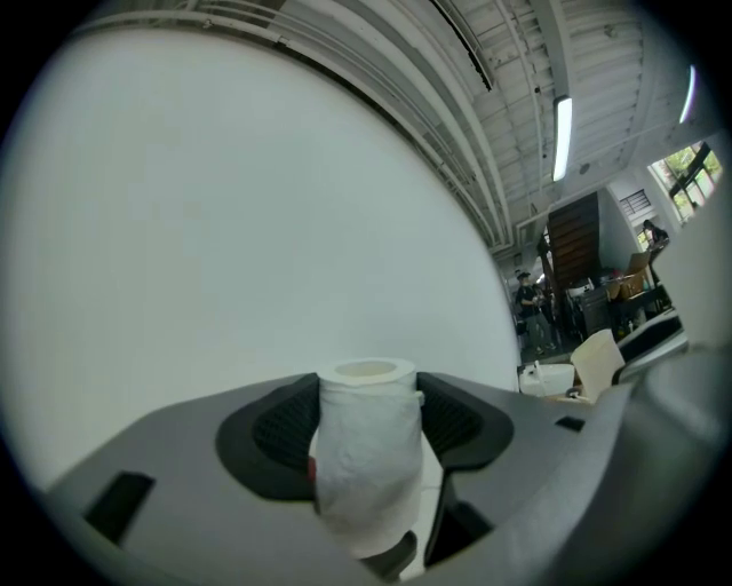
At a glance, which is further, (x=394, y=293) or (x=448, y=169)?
(x=448, y=169)

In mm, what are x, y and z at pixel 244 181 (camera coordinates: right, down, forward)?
(-129, -111, 137)

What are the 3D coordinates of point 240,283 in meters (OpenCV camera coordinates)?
(-0.100, -0.004, 0.116)

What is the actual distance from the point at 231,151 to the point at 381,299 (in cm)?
26.1

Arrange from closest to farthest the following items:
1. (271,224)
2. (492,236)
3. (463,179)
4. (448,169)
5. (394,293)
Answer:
(271,224) < (394,293) < (448,169) < (463,179) < (492,236)

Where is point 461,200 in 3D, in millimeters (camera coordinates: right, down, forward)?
(1045, -991, 1689)

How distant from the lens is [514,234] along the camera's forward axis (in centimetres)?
260.8

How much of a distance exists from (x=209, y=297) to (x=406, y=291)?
0.26m

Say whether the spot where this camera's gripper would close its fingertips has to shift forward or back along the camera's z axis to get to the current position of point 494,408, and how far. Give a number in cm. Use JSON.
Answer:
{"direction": "back", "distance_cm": 6.4}

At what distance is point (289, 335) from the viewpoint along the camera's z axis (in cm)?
13.1

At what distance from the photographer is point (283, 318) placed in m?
0.13

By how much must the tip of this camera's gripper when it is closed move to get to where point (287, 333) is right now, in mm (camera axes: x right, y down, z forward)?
(-75, -16, 20)

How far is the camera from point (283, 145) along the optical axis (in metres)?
0.19

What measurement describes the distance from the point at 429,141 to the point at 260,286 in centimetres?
152.7

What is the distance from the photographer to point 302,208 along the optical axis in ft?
0.60

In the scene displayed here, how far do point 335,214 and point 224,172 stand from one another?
0.462 ft

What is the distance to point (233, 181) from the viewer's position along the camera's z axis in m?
0.13

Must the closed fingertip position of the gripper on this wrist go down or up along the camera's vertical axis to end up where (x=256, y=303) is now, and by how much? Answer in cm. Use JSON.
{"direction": "up", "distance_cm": 4.1}

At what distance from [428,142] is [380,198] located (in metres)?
1.24

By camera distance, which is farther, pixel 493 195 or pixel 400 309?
pixel 493 195

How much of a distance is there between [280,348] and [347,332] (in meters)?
0.07

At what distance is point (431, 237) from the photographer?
479 millimetres

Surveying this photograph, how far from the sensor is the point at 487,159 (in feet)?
3.55

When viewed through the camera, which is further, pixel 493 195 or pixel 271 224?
pixel 493 195

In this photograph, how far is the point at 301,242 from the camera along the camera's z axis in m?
0.17

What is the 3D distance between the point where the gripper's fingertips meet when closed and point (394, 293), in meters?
0.16

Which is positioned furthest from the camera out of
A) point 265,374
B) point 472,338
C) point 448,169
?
point 448,169
